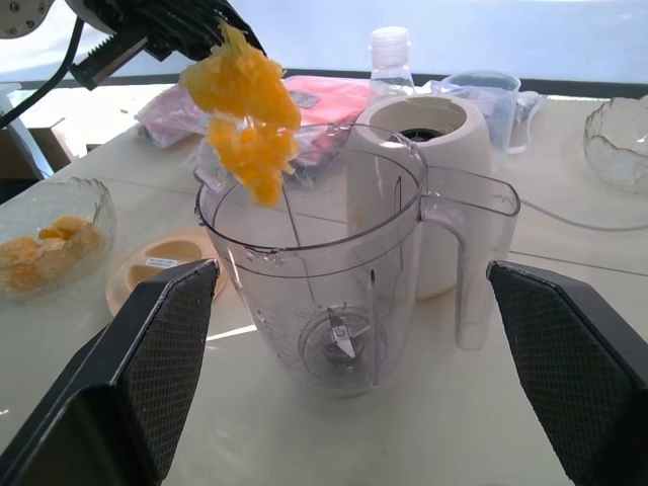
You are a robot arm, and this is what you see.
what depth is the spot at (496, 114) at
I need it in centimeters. approximately 51.9cm
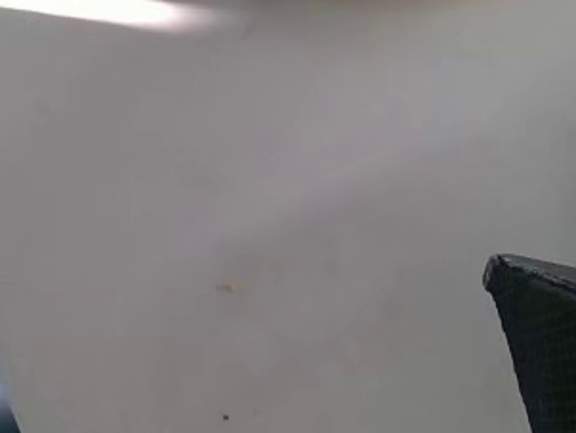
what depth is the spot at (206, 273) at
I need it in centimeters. approximately 24.1cm
